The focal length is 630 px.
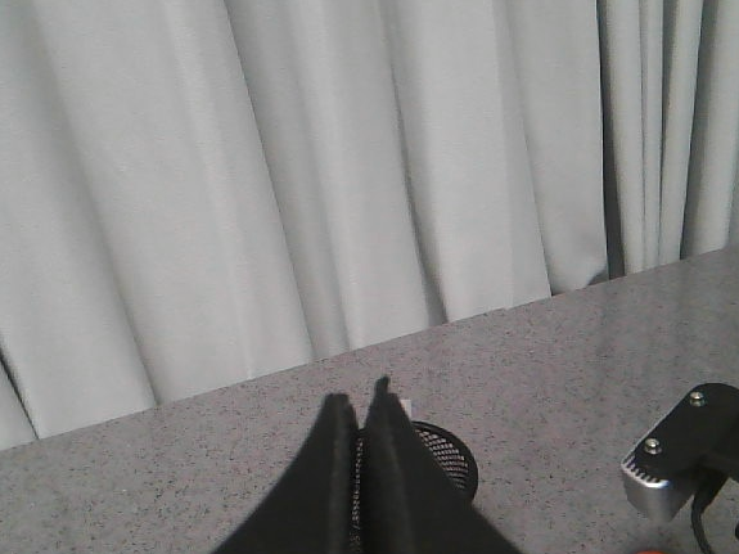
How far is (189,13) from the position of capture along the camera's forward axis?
19.12 inches

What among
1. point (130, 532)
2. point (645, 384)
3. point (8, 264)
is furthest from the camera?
point (645, 384)

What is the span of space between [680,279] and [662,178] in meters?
0.13

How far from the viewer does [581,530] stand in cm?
43.4

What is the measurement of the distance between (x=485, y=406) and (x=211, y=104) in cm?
34.8

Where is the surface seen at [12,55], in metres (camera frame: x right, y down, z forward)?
(-0.271, -0.168, 0.476)

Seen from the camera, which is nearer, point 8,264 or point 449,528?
point 449,528

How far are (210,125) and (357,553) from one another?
0.47 m

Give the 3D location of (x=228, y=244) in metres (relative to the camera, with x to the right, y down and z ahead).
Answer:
(-0.127, -0.029, 0.566)

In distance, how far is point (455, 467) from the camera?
37.5cm

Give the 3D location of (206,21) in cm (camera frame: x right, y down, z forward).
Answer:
(-12.8, -20.1, 49.3)

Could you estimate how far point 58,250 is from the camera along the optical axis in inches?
20.71

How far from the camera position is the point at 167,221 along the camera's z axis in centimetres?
58.1

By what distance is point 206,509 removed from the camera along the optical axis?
0.49 metres

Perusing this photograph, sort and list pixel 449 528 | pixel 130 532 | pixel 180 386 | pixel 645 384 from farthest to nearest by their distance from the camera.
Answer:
pixel 180 386, pixel 645 384, pixel 130 532, pixel 449 528

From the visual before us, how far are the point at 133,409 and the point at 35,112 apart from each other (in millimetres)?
282

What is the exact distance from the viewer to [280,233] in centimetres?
59.4

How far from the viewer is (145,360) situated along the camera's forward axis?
621 millimetres

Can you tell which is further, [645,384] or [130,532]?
[645,384]

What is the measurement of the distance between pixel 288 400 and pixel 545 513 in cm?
25.4

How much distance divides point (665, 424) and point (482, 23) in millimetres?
419

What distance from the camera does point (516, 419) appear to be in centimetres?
54.4

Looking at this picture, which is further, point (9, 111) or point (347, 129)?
point (347, 129)
